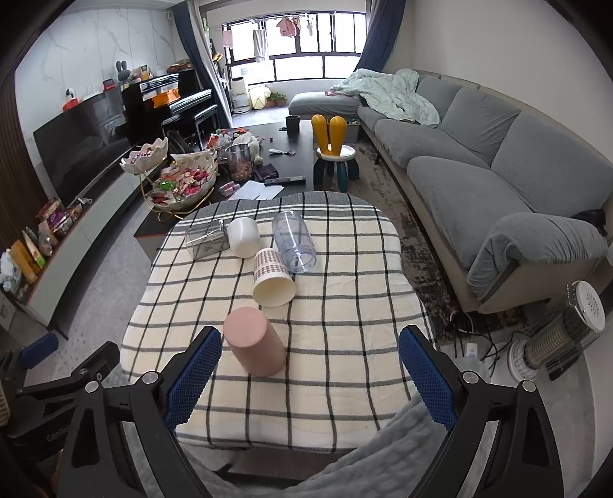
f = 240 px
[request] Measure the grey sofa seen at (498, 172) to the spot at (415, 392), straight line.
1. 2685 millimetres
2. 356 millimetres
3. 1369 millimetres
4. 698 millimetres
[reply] 3
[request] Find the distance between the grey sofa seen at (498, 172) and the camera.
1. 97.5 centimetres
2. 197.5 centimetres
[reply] 1
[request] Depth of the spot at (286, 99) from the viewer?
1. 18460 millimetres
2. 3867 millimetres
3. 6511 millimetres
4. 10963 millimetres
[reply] 2
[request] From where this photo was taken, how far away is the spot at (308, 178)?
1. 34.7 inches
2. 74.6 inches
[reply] 1
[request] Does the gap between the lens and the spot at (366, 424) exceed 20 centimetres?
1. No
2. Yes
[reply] 2
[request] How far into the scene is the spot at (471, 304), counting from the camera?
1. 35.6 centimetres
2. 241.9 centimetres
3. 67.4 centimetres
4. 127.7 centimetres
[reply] 3
